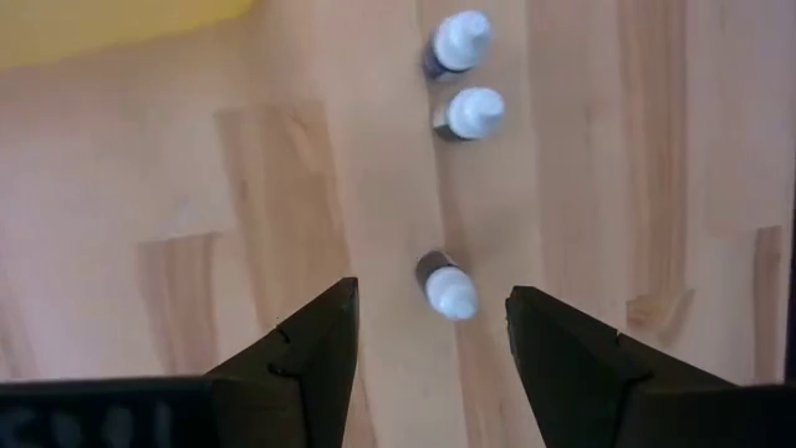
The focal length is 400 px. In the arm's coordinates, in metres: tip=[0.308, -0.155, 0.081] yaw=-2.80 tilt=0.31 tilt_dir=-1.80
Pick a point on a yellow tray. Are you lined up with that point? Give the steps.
Yellow tray: at (51, 29)
Where the gripper would land: (396, 257)
Gap right in the image ≈ -0.129 m
Gap up in the image ≈ 0.089 m
Image right, in the arm's axes = (cos(yaw), sin(yaw)) = (cos(-2.80), sin(-2.80)) = (-0.942, -0.335)
Image up, in the arm's axes = (-sin(yaw), cos(yaw)) = (0.335, -0.942)
Move = gap right × image right + gap up × image up = -0.129 × (-0.942, -0.335) + 0.089 × (0.335, -0.942) = (0.151, -0.041) m
Target = tip + move = (0.308, -0.155) + (0.151, -0.041) = (0.459, -0.196) m
Length of the move = √(0.151² + (-0.041)²) = 0.156 m
Lined up (within 0.02 m)? 0.156 ≥ 0.02, so no
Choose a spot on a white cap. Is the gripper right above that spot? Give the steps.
White cap: at (452, 294)
Where the gripper would land: (396, 257)
Gap right in the image ≈ 0.015 m
Gap up in the image ≈ -0.009 m
Image right, in the arm's axes = (cos(yaw), sin(yaw)) = (cos(-2.80), sin(-2.80)) = (-0.942, -0.335)
Image up, in the arm's axes = (-sin(yaw), cos(yaw)) = (0.335, -0.942)
Move = gap right × image right + gap up × image up = 0.015 × (-0.942, -0.335) + (-0.009) × (0.335, -0.942) = (-0.017, 0.003) m
Target = tip + move = (0.308, -0.155) + (-0.017, 0.003) = (0.291, -0.152) m
Length of the move = √((-0.017)² + 0.003²) = 0.017 m
Lined up (within 0.02 m)? 0.017 < 0.02, so yes
